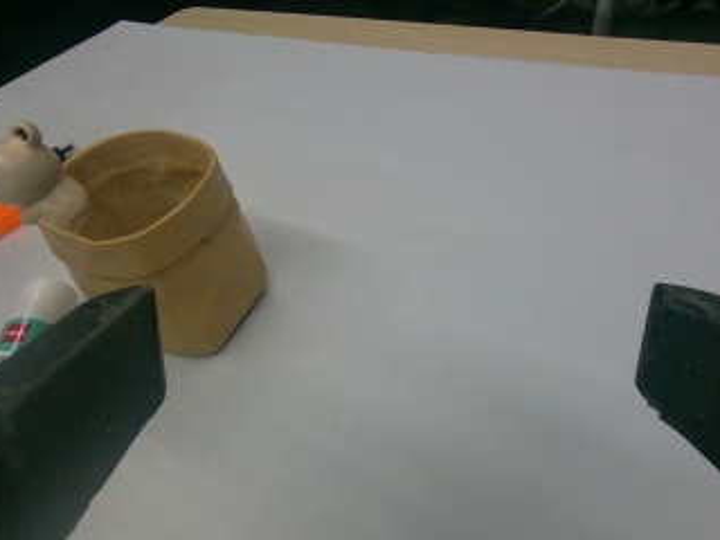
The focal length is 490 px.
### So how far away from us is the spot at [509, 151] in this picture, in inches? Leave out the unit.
11

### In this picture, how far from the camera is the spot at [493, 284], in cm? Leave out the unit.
22

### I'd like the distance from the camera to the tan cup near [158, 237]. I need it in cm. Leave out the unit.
17

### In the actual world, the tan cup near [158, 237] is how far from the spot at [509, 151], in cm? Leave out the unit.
21

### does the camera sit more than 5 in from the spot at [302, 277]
yes

